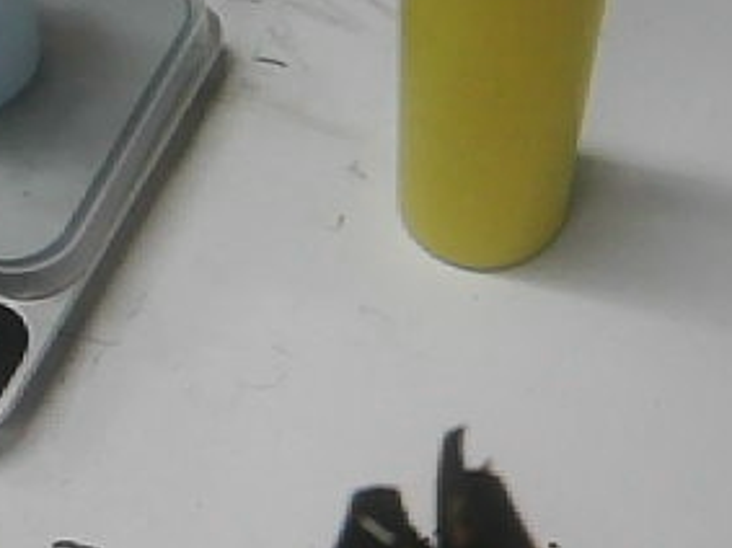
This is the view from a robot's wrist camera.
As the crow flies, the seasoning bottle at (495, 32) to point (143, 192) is 17.6 centimeters.
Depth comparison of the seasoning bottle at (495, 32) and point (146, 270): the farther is point (146, 270).
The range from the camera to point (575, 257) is 46.0 centimeters.
